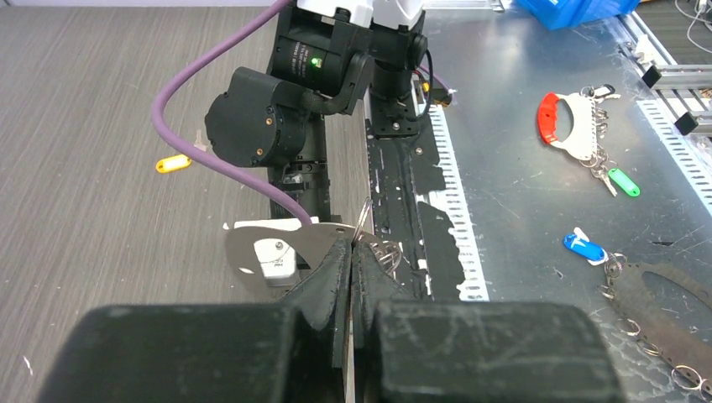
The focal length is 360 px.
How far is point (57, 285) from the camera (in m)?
0.421
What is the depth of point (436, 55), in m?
0.662
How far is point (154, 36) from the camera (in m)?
0.678
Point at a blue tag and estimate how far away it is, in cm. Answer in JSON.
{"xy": [579, 245], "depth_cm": 45.6}
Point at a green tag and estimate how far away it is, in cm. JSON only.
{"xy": [616, 175], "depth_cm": 51.6}
